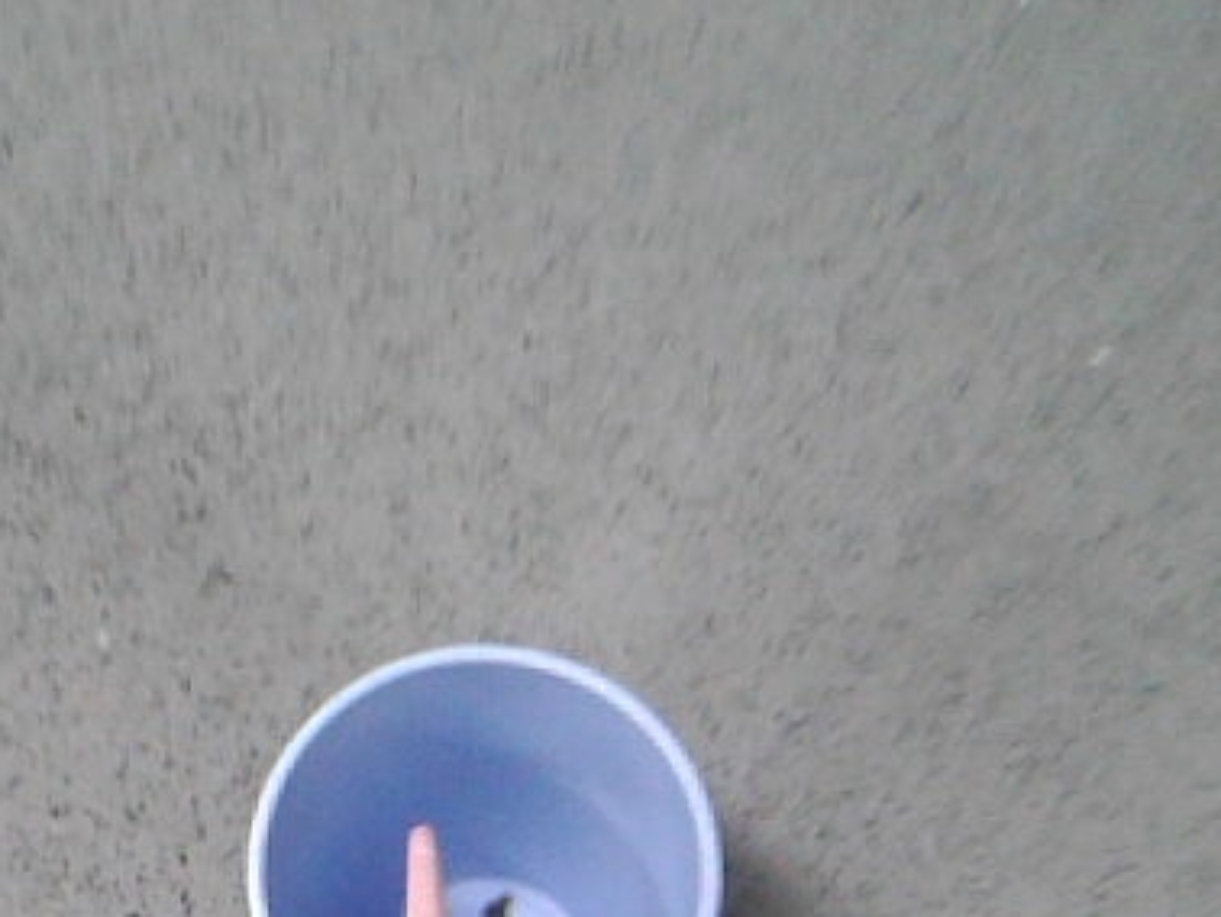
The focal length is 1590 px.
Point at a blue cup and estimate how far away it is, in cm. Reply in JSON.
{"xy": [563, 802], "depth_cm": 31.7}
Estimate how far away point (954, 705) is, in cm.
38.3
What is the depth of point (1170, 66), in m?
0.46
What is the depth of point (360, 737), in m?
0.28
